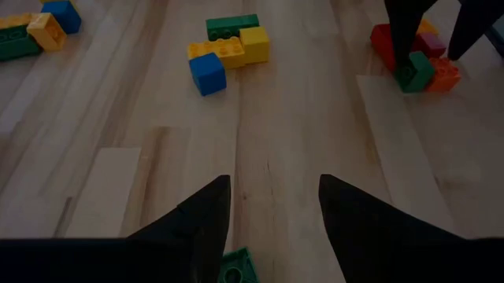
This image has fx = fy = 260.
Question: What is the lateral distance, with direction, from the gripper tips to the blue cube at pixel (207, 67)?
(A) left: 2.3 inches
(B) right: 2.3 inches
Answer: A

Question: What is the two-direction offset between the gripper axis and the small green block at pixel (18, 43)?
(A) right: 11.5 inches / down: 2.6 inches
(B) left: 11.5 inches / up: 2.6 inches
(C) right: 11.5 inches / up: 2.6 inches
(D) left: 11.5 inches / down: 2.6 inches
Answer: B

Question: whats the distance gripper tips -> the orange block at pixel (446, 75)
(A) 7.5 inches
(B) 11.0 inches
Answer: B

